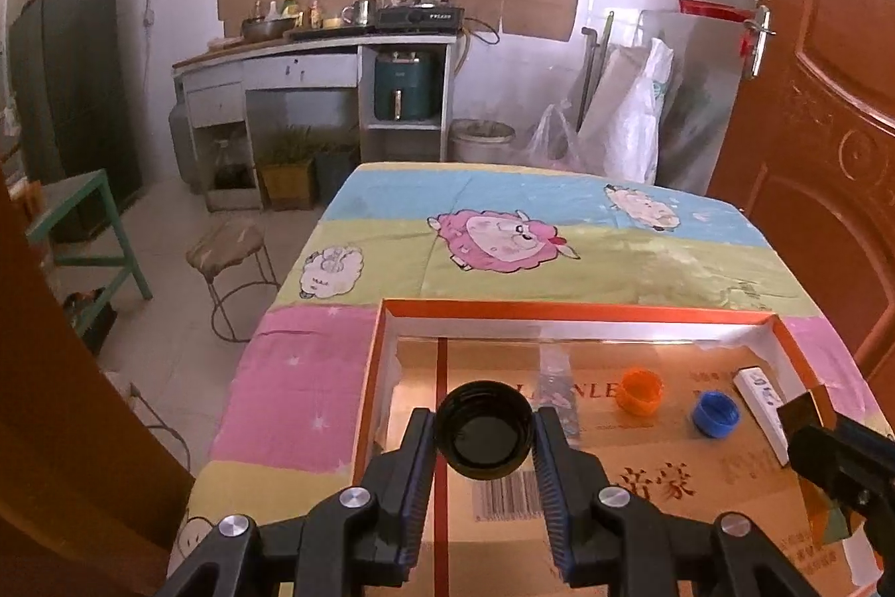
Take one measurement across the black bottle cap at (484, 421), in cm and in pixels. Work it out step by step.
Real span ≈ 3.1 cm
Opposite edges: (484, 381), (484, 480)
Span in the image = 480 − 381 = 99 px
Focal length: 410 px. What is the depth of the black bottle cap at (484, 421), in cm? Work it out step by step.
Distance from the camera = focal length × real span ÷ span in the image = 410 × 3.1 ÷ 99 = 12.8 cm
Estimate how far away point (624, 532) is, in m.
0.07
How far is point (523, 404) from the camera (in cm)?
12.2
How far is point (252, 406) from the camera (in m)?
0.21
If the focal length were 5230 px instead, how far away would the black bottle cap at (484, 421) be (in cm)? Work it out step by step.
Distance from the camera = focal length × real span ÷ span in the image = 5230 × 3.1 ÷ 99 = 163.8 cm
